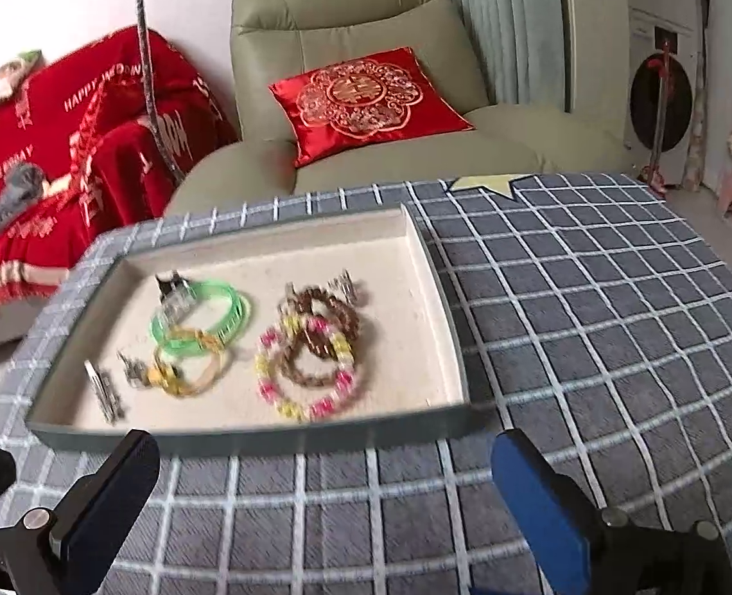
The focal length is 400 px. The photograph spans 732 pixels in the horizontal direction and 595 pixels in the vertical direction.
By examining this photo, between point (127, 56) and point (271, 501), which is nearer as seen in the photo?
point (271, 501)

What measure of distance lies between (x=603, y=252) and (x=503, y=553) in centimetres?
28.0

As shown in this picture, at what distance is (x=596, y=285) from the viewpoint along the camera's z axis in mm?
285

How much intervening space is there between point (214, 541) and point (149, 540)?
0.041 meters

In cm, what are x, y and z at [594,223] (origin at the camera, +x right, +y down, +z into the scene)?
(23.9, -7.9, 35.7)

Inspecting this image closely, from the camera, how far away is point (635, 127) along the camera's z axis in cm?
124.6

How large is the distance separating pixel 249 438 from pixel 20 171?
1611 millimetres

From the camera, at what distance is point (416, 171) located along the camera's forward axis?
70.0cm

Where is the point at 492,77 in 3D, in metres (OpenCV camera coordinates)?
(0.439, -0.737, 1.134)

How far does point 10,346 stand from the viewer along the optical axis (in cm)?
114.1

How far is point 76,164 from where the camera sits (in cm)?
85.8

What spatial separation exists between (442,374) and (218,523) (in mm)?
156

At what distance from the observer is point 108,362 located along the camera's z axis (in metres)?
0.269

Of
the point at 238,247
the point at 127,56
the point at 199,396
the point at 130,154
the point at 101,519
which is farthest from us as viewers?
the point at 127,56

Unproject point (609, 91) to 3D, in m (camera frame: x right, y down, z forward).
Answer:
(0.794, -0.662, 0.963)

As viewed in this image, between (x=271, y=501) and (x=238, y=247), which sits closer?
(x=271, y=501)

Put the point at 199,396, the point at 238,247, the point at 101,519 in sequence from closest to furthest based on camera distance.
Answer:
1. the point at 101,519
2. the point at 199,396
3. the point at 238,247

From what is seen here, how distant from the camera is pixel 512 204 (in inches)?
15.60

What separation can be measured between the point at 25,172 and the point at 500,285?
5.424 ft

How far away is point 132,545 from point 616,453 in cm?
27.8

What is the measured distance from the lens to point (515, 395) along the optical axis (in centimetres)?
22.0

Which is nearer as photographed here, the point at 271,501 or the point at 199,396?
the point at 271,501

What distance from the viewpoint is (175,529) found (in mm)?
169
